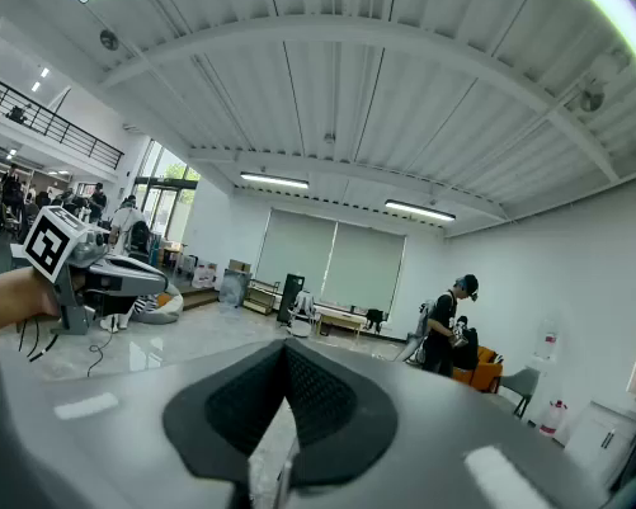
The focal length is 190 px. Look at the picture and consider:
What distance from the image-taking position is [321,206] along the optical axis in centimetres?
510.7

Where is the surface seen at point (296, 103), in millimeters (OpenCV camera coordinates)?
(-185, -1671, 1770)

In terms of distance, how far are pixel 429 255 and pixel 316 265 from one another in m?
3.103

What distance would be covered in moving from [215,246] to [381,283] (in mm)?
4778

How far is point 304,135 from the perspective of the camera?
2346mm

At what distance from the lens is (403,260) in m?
5.068

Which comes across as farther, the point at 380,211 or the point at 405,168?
the point at 380,211

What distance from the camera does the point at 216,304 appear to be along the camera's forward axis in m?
4.189

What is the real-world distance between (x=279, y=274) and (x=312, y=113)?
401.5 cm

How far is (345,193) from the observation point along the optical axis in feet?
13.790

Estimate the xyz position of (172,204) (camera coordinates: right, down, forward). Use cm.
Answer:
(-509.7, -173.6, 543.3)

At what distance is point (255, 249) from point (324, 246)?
1.880 metres

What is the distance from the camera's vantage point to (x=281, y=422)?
1.356 m

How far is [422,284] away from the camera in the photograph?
16.405ft

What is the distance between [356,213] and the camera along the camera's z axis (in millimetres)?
5106

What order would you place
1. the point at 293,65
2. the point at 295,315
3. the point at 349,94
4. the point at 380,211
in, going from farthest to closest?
the point at 380,211 > the point at 295,315 > the point at 349,94 > the point at 293,65

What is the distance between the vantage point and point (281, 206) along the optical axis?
200.83 inches

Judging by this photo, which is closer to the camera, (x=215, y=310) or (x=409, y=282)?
(x=215, y=310)

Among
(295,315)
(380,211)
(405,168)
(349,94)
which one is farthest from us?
(380,211)

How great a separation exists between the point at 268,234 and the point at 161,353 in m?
3.931

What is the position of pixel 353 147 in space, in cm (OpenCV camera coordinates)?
(52.8, -146.2, 245.9)

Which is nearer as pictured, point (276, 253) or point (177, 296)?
point (177, 296)

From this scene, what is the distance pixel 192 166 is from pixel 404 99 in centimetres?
394.9
